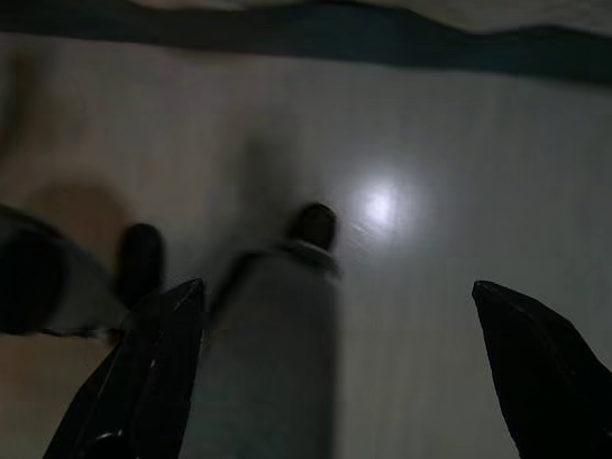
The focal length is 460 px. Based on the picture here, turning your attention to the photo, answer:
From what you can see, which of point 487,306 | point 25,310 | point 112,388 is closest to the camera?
point 112,388

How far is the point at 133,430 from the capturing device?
6.8 centimetres

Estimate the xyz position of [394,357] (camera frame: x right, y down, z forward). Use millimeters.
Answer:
(131, 189, 669)

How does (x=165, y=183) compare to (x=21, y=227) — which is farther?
(x=165, y=183)

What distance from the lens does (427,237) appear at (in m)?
0.67

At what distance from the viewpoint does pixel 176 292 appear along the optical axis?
101 millimetres

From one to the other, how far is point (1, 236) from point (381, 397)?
532mm

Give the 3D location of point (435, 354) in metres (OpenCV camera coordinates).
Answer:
(0.191, 0.184, 0.670)

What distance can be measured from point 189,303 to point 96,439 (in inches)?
1.27

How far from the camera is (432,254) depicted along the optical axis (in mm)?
669

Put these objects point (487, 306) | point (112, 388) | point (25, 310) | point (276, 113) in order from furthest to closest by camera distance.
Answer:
point (276, 113) → point (25, 310) → point (487, 306) → point (112, 388)

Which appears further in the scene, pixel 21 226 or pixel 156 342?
pixel 21 226

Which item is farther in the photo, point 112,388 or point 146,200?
point 146,200

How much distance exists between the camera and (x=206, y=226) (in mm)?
667

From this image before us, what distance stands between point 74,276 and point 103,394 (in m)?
0.37

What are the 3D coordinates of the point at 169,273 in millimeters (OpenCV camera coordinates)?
(-202, 65, 670)

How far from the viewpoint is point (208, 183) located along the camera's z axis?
26.17 inches

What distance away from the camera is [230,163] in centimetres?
66.3

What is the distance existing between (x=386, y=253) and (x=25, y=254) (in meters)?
0.47

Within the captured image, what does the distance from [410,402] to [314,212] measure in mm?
313

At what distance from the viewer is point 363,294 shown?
2.195ft

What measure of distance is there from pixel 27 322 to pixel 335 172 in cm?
43.6

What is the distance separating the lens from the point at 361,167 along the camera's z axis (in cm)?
66.5
